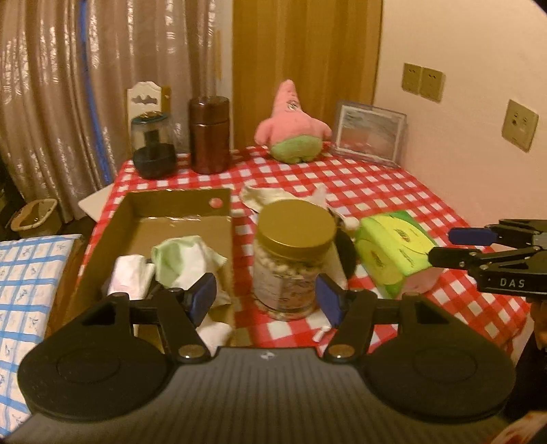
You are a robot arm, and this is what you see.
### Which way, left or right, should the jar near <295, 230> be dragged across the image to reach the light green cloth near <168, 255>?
left

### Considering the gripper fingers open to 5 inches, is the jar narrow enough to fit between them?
yes

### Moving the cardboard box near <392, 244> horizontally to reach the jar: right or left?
left

